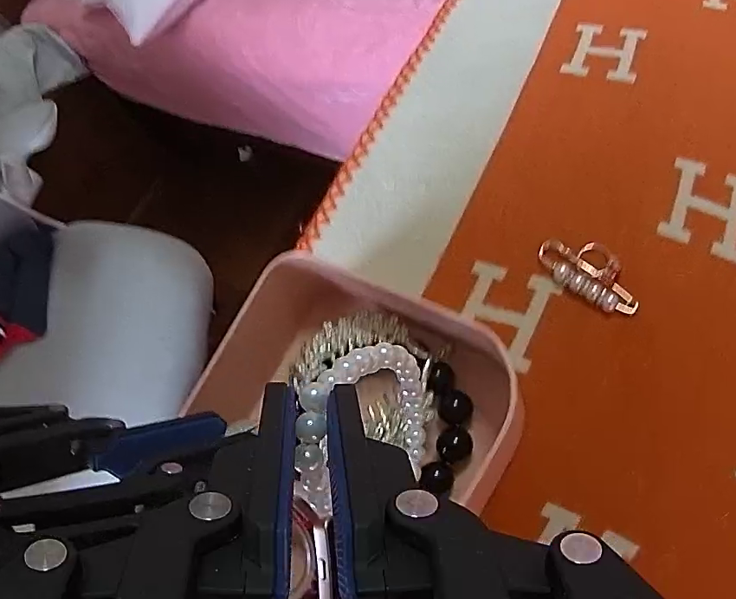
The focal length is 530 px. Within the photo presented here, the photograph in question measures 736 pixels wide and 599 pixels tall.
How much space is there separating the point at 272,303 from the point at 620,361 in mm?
177

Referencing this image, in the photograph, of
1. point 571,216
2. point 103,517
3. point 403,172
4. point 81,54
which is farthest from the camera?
point 81,54

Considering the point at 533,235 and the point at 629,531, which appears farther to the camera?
the point at 533,235

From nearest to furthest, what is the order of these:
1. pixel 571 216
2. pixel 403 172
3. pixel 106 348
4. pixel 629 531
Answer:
pixel 629 531
pixel 571 216
pixel 403 172
pixel 106 348

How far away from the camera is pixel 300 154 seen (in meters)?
1.023

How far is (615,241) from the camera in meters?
0.248

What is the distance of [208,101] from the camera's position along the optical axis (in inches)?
38.14

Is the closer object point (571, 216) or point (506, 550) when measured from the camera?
point (506, 550)

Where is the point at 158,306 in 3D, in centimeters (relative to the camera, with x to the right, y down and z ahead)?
(-25.8, 1.0, 61.8)

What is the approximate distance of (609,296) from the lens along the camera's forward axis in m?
0.239

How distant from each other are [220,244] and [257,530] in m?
1.314

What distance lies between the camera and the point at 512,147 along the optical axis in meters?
0.288

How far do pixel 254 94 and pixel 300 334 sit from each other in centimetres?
67.0

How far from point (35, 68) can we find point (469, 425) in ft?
5.182

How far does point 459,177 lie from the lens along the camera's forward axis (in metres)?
0.292

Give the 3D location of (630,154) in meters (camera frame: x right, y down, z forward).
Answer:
(0.148, -0.077, 0.261)

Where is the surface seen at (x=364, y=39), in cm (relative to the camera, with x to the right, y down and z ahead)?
(0.4, -33.3, 62.6)

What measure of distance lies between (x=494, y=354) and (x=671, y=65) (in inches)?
8.63

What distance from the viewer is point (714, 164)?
24.1 cm

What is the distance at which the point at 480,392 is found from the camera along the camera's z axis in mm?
242

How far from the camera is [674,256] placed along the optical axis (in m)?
0.234

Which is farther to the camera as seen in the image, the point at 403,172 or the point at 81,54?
the point at 81,54

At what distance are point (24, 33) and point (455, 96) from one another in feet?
5.121
